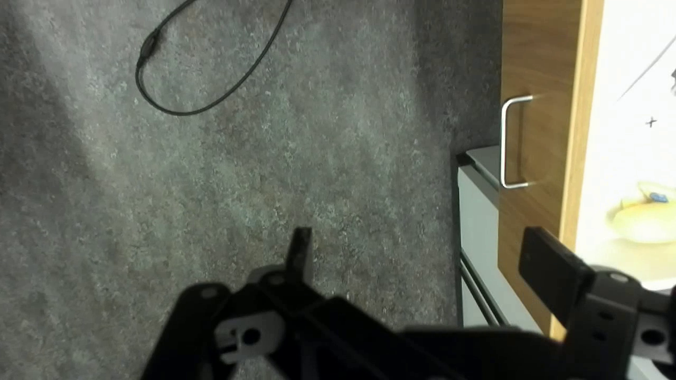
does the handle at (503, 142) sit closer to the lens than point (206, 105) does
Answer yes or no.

yes

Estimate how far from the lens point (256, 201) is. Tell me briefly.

1.38 m.

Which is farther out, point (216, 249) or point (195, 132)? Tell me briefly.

It would be point (216, 249).

